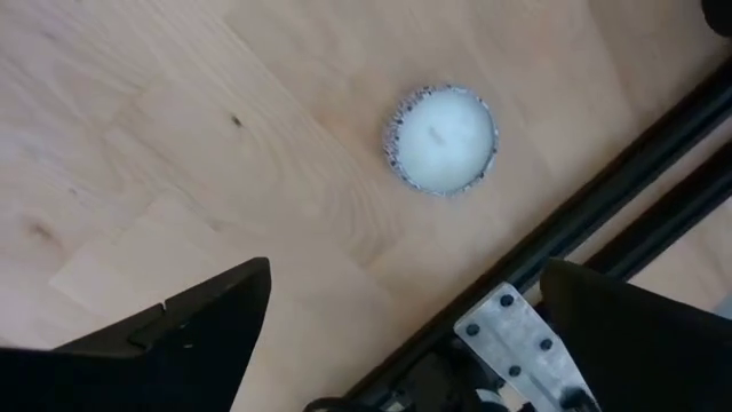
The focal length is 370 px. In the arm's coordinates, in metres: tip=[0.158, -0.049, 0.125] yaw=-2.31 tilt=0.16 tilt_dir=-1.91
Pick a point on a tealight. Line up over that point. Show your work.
Tealight: at (442, 139)
Spot straight below the gripper: (354, 176)
Error right in the picture ~ 0.044 m
Error up in the picture ~ 0.027 m
Picture right, in the arm's axes = (cos(yaw), sin(yaw)) = (cos(-2.31), sin(-2.31)) = (-0.674, -0.739)
Picture up, in the arm's axes = (-sin(yaw), cos(yaw)) = (0.739, -0.674)
Move = error right * picture right + error up * picture up = 0.044 * (-0.674, -0.739) + 0.027 * (0.739, -0.674) = (-0.010, -0.051) m
Target = tip + move = (0.158, -0.049) + (-0.010, -0.051) = (0.148, -0.100) m
Distance to move = sqrt((-0.010)**2 + (-0.051)**2) = 0.052 m
Already lined up (within 0.02 m)? 0.052 >= 0.02, so no
